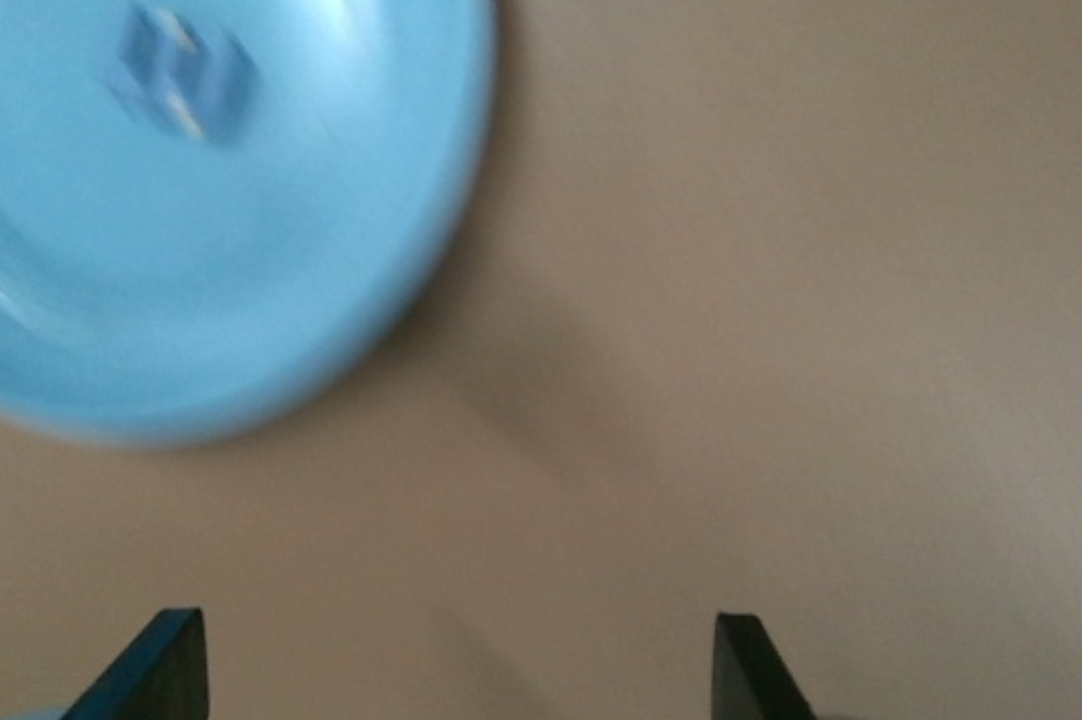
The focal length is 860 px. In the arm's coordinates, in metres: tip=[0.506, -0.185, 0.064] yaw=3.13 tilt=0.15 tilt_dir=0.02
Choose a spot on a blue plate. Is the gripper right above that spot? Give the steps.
Blue plate: pixel (103, 270)
Spot straight below the gripper: (515, 540)
Offset right in the picture ≈ -0.112 m
Offset up in the picture ≈ 0.076 m
Picture right, in the arm's axes = (cos(yaw), sin(yaw)) = (cos(3.13), sin(3.13)) = (-1.000, 0.012)
Picture up, in the arm's axes = (-sin(yaw), cos(yaw)) = (-0.012, -1.000)
Move = offset right × picture right + offset up × picture up = -0.112 × (-1.000, 0.012) + 0.076 × (-0.012, -1.000) = (0.111, -0.077) m
Target = tip + move = (0.506, -0.185) + (0.111, -0.077) = (0.617, -0.262) m
Length of the move = √(0.111² + (-0.077)²) = 0.135 m
Lined up (within 0.02 m)? 0.135 ≥ 0.02, so no
